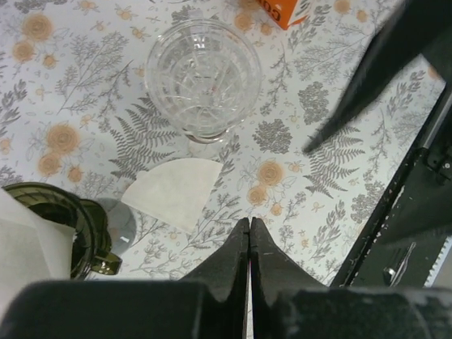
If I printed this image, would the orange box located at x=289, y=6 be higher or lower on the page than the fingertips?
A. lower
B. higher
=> B
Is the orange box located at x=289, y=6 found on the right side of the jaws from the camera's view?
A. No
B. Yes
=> B
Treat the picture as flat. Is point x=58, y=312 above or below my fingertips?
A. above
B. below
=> B
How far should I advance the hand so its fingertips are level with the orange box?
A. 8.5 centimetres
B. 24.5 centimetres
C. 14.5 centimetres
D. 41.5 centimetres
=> D
